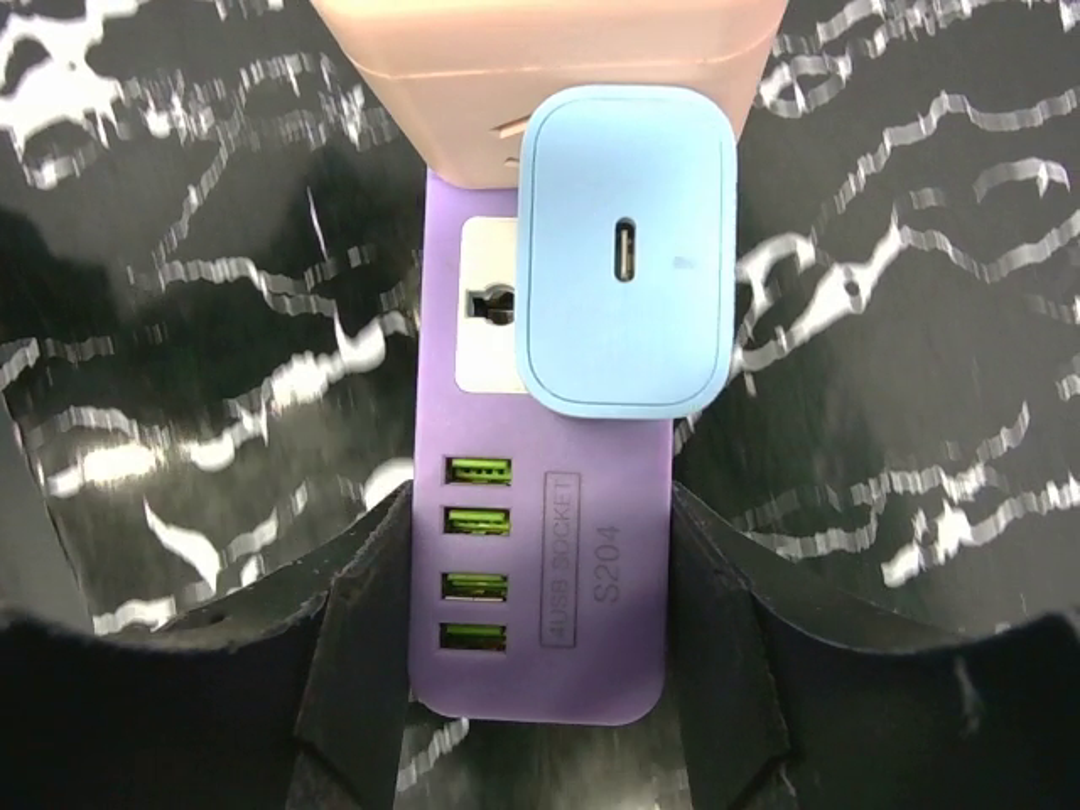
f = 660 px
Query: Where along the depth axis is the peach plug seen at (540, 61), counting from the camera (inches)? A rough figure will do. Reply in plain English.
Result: About 3 in from the camera.
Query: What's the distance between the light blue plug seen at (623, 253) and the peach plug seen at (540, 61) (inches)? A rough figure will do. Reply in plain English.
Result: It's about 1 in.
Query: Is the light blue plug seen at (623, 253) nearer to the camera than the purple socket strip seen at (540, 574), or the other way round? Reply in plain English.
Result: Going with the light blue plug.
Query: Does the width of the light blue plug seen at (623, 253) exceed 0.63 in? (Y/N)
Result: Y
